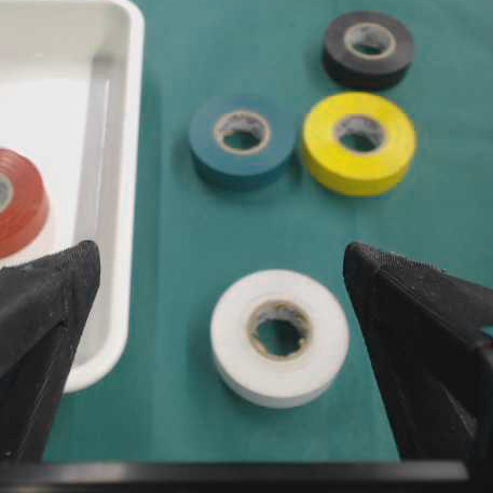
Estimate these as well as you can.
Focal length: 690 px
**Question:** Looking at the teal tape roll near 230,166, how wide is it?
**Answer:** 70 mm

